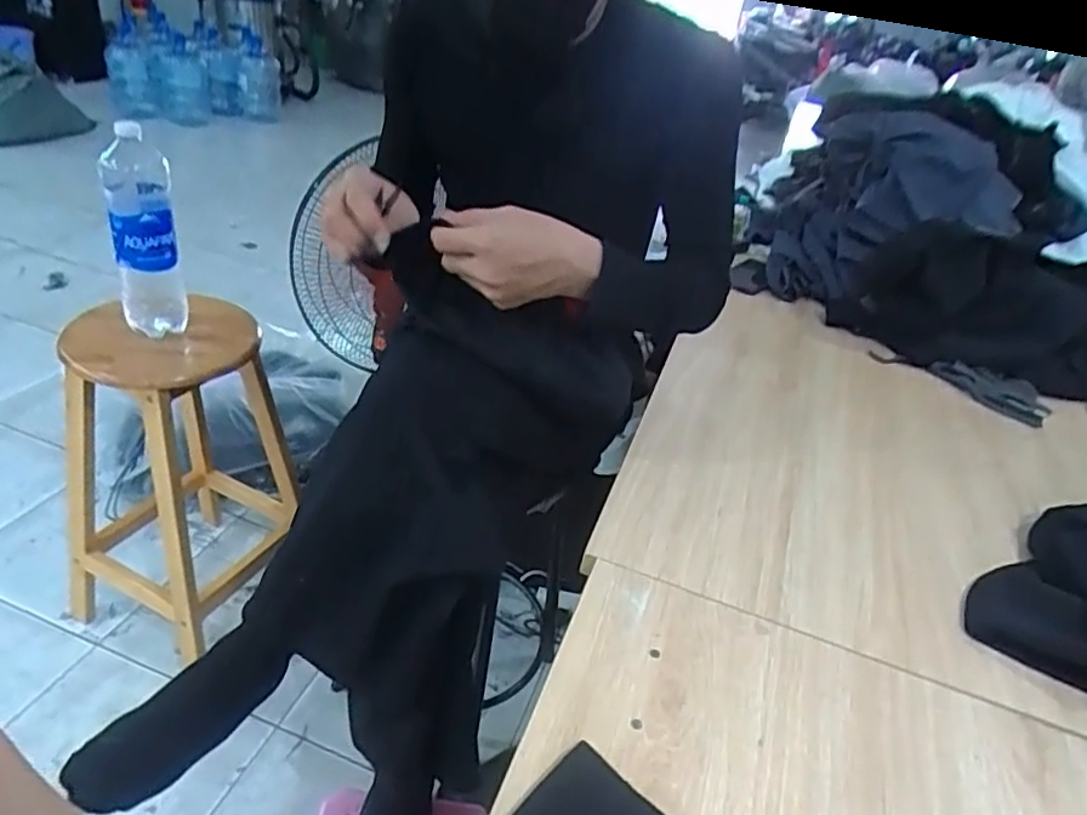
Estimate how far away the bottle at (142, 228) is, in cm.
105.1
